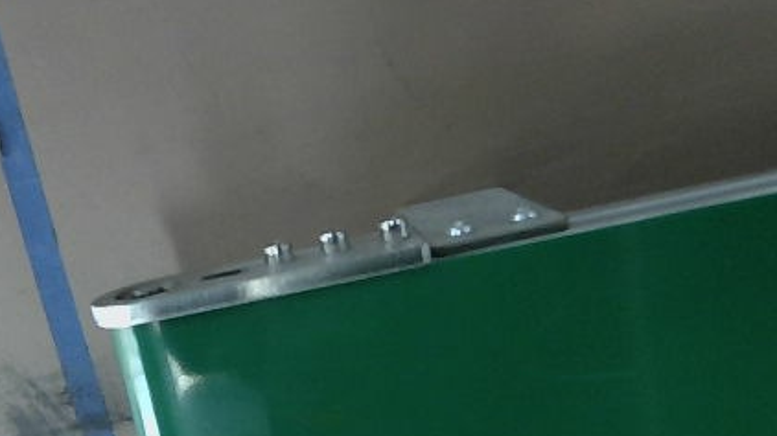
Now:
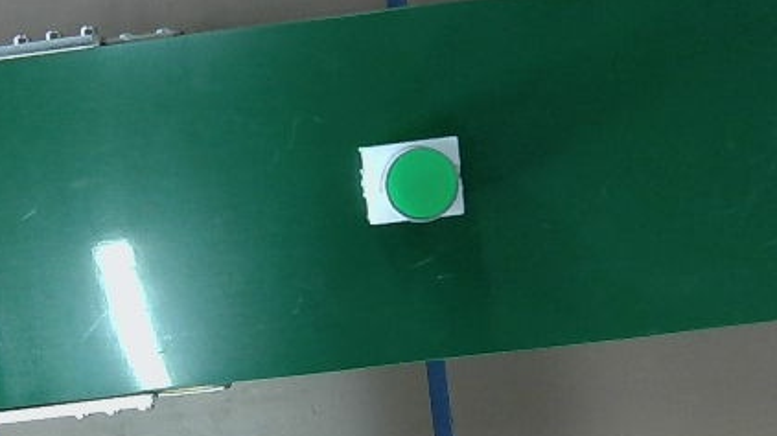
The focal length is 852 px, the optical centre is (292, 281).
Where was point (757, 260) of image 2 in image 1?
out of view
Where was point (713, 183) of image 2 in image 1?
out of view
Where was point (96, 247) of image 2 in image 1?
out of view
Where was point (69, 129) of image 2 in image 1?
[377, 401]
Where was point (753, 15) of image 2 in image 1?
out of view
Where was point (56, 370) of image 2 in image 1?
out of view
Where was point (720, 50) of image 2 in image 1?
out of view
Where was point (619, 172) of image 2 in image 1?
out of view
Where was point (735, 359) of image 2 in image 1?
out of view
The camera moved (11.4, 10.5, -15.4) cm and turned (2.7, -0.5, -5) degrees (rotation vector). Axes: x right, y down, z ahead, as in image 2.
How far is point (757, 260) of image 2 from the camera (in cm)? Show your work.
In image 1: out of view, so can't triangulate
Depth: about 36.5 cm
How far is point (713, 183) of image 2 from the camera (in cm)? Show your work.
In image 1: out of view, so can't triangulate
Depth: about 36.2 cm
